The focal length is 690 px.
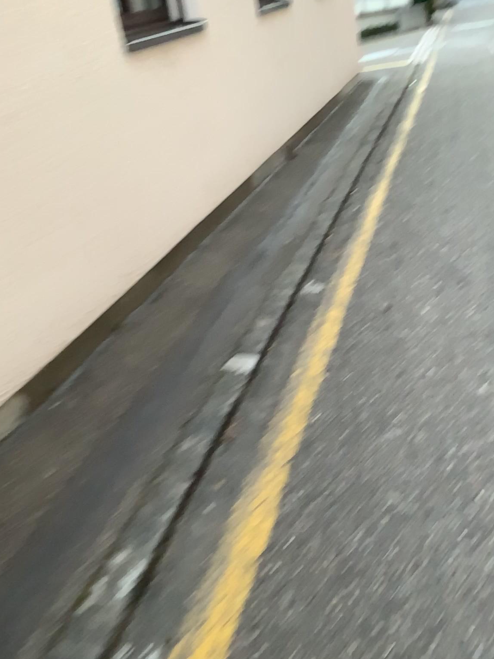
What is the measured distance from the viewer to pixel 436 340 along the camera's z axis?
107 inches

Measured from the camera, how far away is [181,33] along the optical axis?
389cm

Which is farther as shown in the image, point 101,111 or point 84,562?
point 101,111

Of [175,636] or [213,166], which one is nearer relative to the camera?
[175,636]

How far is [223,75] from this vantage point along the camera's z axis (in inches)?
183

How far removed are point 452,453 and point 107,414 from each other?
47.5 inches

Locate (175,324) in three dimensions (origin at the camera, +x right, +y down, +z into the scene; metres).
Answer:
(-0.33, -0.02, 3.15)

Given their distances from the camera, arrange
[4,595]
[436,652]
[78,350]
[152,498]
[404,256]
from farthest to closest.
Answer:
[404,256] → [78,350] → [152,498] → [4,595] → [436,652]

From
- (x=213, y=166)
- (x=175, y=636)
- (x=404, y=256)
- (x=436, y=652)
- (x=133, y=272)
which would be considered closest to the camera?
(x=436, y=652)

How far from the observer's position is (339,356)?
2731 mm

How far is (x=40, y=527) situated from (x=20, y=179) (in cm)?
125

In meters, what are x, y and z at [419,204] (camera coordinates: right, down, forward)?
(1.10, -0.79, 4.34)

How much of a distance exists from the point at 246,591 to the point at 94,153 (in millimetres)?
2032

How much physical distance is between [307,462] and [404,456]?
297 mm

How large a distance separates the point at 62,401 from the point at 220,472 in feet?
2.52

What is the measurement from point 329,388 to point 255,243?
169 cm

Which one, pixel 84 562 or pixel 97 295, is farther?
pixel 97 295

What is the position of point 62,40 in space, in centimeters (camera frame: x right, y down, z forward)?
(-74, -116, 278)

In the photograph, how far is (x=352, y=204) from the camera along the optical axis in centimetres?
453

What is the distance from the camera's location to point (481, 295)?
301 centimetres

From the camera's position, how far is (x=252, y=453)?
225cm

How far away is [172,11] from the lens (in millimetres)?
4150

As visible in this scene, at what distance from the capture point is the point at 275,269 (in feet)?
11.9
